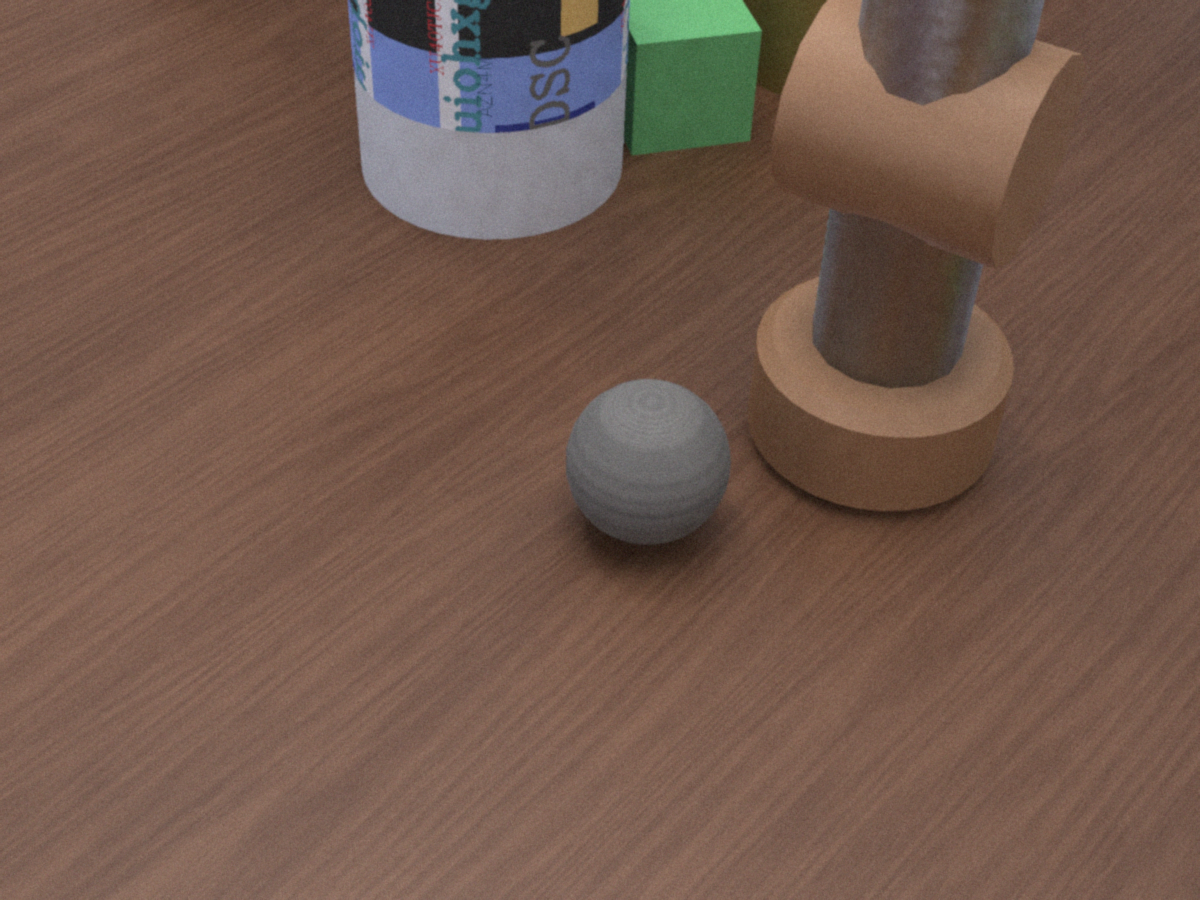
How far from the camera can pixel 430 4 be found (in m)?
0.483

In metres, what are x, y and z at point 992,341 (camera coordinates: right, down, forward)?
(0.106, -0.029, 0.453)

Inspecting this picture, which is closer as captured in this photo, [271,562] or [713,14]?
[271,562]

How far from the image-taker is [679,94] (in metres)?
0.563

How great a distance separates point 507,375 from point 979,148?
0.547 feet

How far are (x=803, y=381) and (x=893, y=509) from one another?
43 mm

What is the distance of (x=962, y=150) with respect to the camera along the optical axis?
378mm

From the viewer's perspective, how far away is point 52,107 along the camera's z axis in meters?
0.586

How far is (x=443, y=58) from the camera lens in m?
0.494

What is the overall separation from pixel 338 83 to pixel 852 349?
0.254 m

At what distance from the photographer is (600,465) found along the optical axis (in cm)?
41.8

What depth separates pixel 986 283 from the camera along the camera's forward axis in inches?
20.82

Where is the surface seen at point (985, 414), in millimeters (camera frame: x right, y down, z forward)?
(100, -9, 438)

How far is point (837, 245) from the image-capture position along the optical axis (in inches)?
16.64

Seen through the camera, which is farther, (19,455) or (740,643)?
(19,455)

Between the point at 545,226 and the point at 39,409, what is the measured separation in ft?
0.546

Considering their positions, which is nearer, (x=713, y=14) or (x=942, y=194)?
(x=942, y=194)
